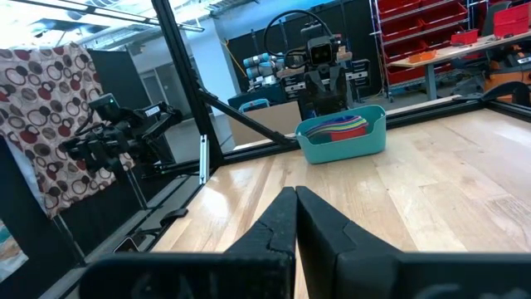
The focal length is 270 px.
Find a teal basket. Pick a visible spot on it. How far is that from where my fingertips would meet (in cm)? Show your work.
Where the fingertips would meet: pixel (292, 196), depth ≈ 10.9 cm
Teal basket: pixel (325, 150), depth ≈ 58.0 cm
Forward = object depth − fingertip depth = 58.0 − 10.9 = 47.1 cm
Right of the fingertips ≈ 11.7 cm
Down from the fingertips ≈ -1.9 cm
Total distance = √(forward² + right² + down²) = √(47.1² + 11.7² + (-1.9)²) = 48.6 cm
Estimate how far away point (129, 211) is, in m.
2.440
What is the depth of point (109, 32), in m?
4.042
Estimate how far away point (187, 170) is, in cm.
82.3
